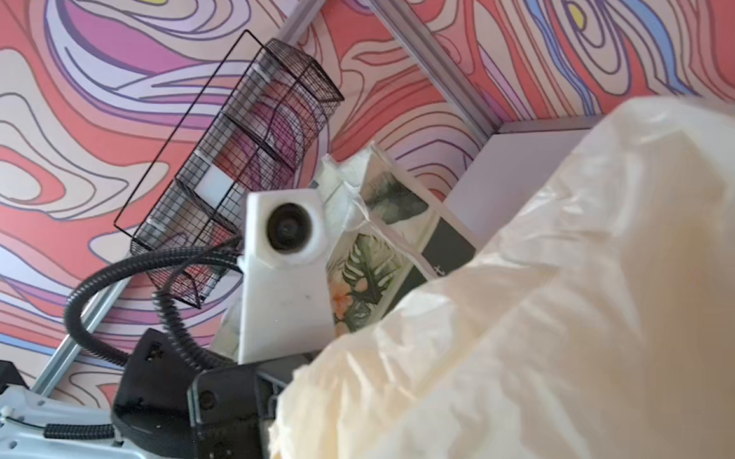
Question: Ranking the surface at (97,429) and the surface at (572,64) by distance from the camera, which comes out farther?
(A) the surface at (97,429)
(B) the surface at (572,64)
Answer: B

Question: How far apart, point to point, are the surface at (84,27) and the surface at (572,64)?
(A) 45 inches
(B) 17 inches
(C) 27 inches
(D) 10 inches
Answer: C

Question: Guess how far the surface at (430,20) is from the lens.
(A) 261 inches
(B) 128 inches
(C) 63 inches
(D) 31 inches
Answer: D

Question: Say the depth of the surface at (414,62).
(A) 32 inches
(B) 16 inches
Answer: A

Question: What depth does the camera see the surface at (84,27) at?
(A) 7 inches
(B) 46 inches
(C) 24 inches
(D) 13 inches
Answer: C

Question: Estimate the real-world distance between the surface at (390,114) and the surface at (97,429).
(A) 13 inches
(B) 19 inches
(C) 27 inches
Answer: C

